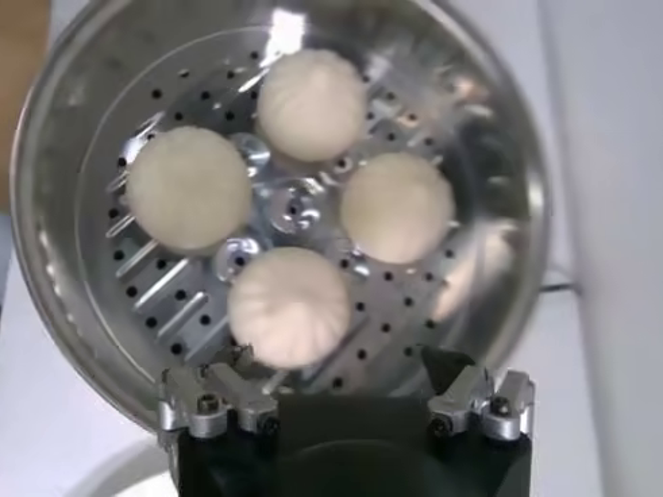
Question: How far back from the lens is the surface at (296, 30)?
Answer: 329 mm, roughly.

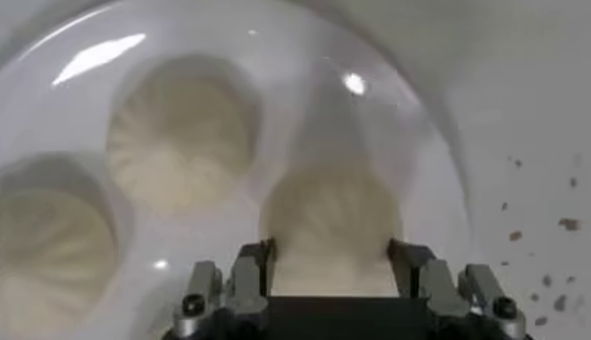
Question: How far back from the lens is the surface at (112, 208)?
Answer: 284 mm, roughly.

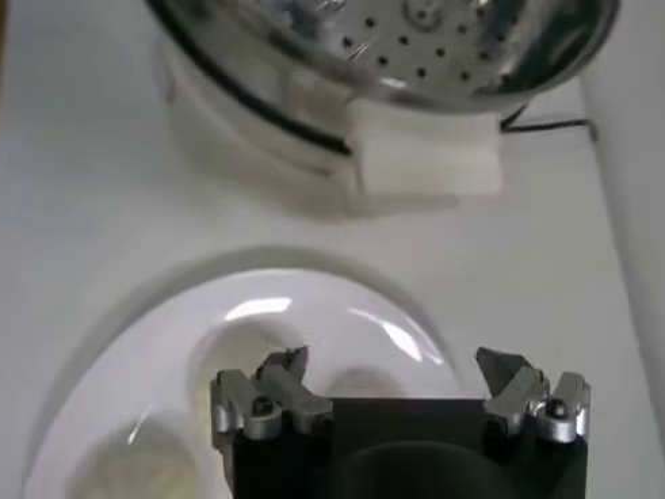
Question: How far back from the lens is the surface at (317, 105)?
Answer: 242 mm, roughly.

